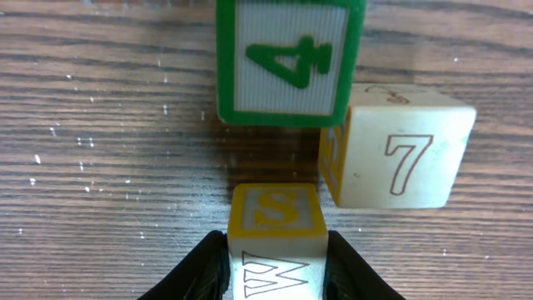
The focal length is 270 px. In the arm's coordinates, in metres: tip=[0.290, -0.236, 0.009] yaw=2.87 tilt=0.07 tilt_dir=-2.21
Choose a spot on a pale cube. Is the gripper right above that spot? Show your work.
Pale cube: pixel (404, 158)
Going straight down, the gripper lands at: (265, 246)
Gap right in the image ~ 0.035 m
Gap up in the image ~ 0.040 m
Image right, in the arm's axes = (cos(yaw), sin(yaw)) = (cos(2.87), sin(2.87)) = (-0.963, 0.268)
Image up, in the arm's axes = (-sin(yaw), cos(yaw)) = (-0.268, -0.963)
Move = gap right * image right + gap up * image up = 0.035 * (-0.963, 0.268) + 0.040 * (-0.268, -0.963) = (-0.044, -0.029) m
Target = tip + move = (0.290, -0.236) + (-0.044, -0.029) = (0.246, -0.265) m
Length of the move = sqrt((-0.044)**2 + (-0.029)**2) = 0.053 m
Lined up (within 0.02 m)? 0.053 >= 0.02, so no
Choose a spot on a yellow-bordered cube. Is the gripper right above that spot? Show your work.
Yellow-bordered cube: pixel (276, 218)
Going straight down, the gripper lands at: (265, 246)
Gap right in the image ~ 0.004 m
Gap up in the image ~ 0.013 m
Image right, in the arm's axes = (cos(yaw), sin(yaw)) = (cos(2.87), sin(2.87)) = (-0.963, 0.268)
Image up, in the arm's axes = (-sin(yaw), cos(yaw)) = (-0.268, -0.963)
Move = gap right * image right + gap up * image up = 0.004 * (-0.963, 0.268) + 0.013 * (-0.268, -0.963) = (-0.007, -0.011) m
Target = tip + move = (0.290, -0.236) + (-0.007, -0.011) = (0.283, -0.247) m
Length of the move = sqrt((-0.007)**2 + (-0.011)**2) = 0.013 m
Lined up (within 0.02 m)? 0.013 < 0.02, so yes
